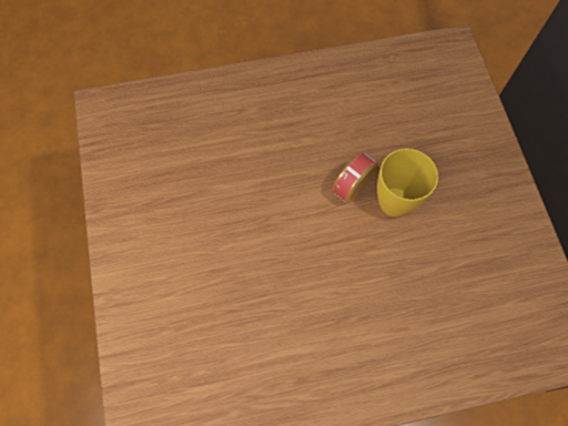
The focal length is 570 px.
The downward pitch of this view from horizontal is 68°.
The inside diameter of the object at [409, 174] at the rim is 8.6 cm.
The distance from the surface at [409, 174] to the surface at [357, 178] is 10.3 cm.
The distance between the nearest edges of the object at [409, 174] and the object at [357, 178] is 1.3 cm.
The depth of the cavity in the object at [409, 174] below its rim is 11.0 cm.
